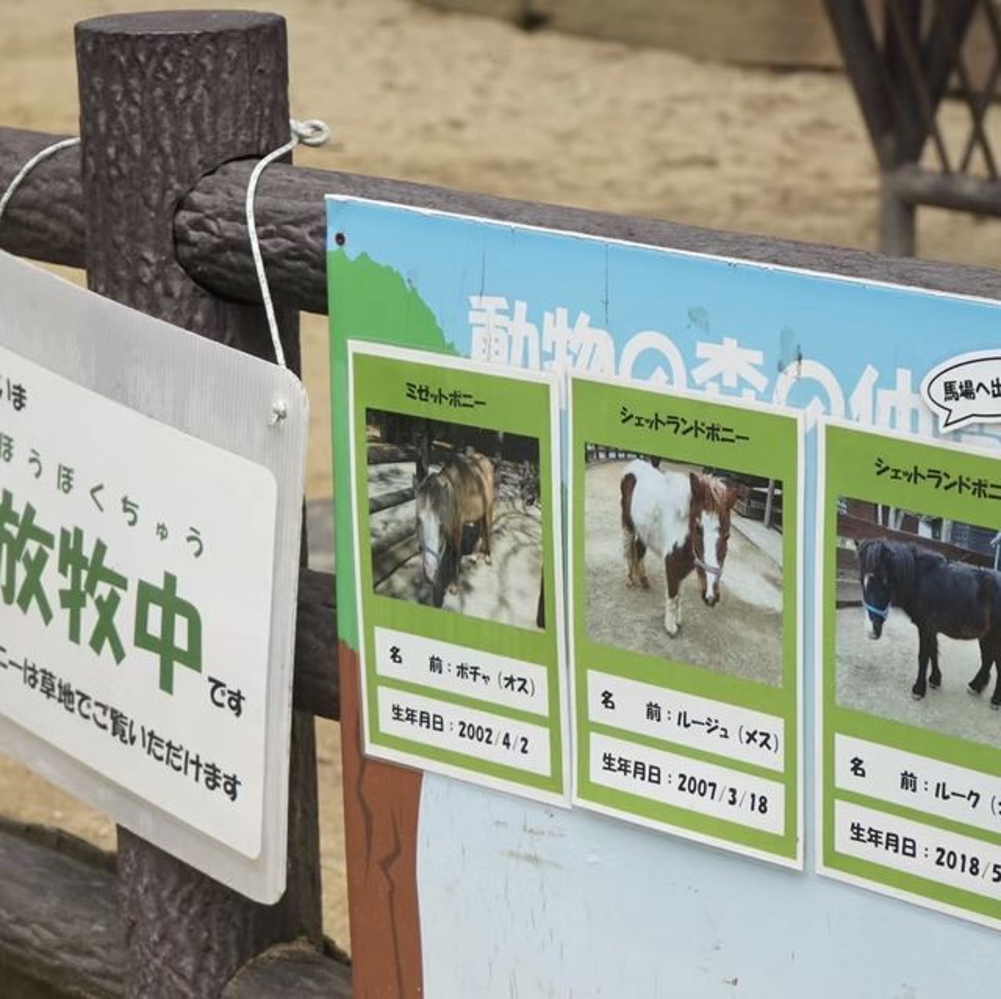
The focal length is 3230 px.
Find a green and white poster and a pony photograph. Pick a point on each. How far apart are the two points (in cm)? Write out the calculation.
Green and white poster: pixel (687, 616), depth ≈ 211.2 cm
Pony photograph: pixel (684, 562), depth ≈ 210.5 cm
Offset across the image ≈ 3.6 cm
Depth offset = 211.2 - 210.5 = 0.7 cm
Distance = sqrt(offset across the image^2 + depth offset^2) = sqrt(3.6^2 + 0.7^2) = 3.7 cm
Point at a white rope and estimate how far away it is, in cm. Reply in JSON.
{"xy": [307, 138], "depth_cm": 239.6}
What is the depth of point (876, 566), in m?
2.012
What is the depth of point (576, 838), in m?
2.217
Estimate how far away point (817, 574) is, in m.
2.038
